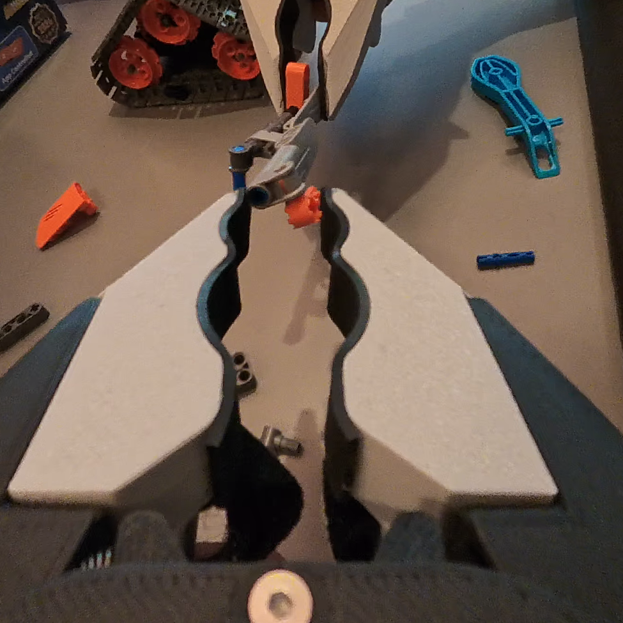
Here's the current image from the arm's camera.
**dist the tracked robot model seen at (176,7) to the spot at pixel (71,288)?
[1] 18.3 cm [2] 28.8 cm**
[1]

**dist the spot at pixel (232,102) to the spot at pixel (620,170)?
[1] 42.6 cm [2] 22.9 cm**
[2]

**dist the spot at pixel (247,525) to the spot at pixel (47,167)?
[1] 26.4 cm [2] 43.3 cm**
[1]

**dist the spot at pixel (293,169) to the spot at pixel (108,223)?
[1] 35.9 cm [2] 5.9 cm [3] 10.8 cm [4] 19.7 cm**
[4]

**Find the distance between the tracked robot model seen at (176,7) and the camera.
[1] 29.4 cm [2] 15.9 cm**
[1]

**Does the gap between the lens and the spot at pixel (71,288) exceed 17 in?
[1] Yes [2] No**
[2]

